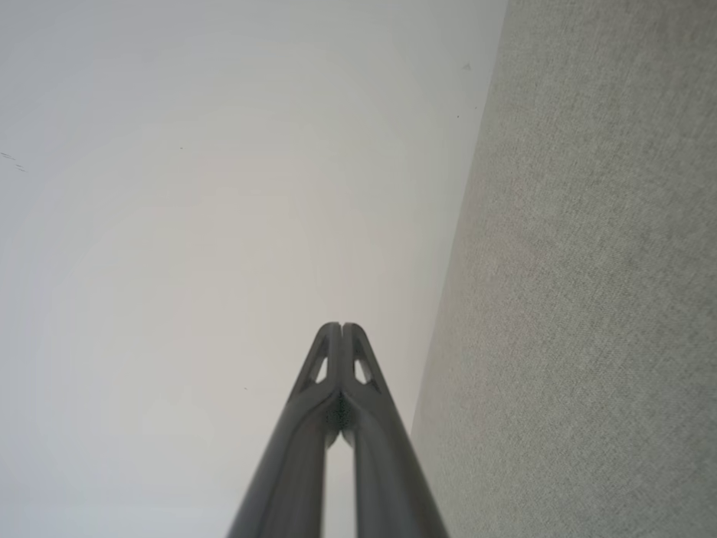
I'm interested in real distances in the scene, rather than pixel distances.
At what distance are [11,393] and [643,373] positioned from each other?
0.828 meters

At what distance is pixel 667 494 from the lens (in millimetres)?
142

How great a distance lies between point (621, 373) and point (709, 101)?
0.350 ft

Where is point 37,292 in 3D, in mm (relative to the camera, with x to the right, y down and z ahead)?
(-468, 34, 516)

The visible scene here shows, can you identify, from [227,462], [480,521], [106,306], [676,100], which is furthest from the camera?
[227,462]

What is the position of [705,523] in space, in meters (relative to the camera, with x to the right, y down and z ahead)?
(0.118, 0.087, 0.128)

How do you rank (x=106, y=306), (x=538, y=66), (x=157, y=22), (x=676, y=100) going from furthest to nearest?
(x=106, y=306) → (x=157, y=22) → (x=538, y=66) → (x=676, y=100)

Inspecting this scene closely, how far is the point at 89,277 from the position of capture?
52.1 centimetres

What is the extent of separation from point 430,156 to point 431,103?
0.069 metres

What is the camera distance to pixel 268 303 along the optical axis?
58.0 centimetres

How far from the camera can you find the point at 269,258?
0.549 metres

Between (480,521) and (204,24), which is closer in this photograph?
(480,521)

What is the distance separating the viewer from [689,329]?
134 mm

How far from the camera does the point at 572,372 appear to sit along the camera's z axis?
195mm

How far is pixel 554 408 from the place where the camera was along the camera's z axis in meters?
0.209

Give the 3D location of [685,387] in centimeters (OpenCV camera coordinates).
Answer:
(11.5, 4.2, 13.5)

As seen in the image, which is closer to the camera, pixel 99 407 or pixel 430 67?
pixel 430 67

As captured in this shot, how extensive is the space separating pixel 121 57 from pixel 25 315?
40.0 cm

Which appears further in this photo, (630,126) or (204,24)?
(204,24)

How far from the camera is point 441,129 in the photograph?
51.7 centimetres

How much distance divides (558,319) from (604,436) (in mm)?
59

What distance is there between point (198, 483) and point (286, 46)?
2.502 feet

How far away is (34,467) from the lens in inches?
24.92
